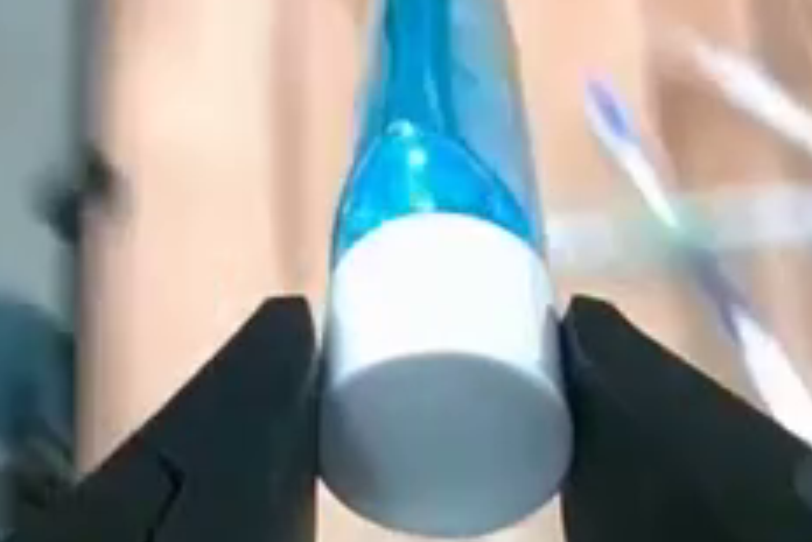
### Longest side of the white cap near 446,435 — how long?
The estimate for the length of the white cap near 446,435 is 2.7 cm.

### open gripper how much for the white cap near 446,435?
The width of the white cap near 446,435 is 1.8 cm.

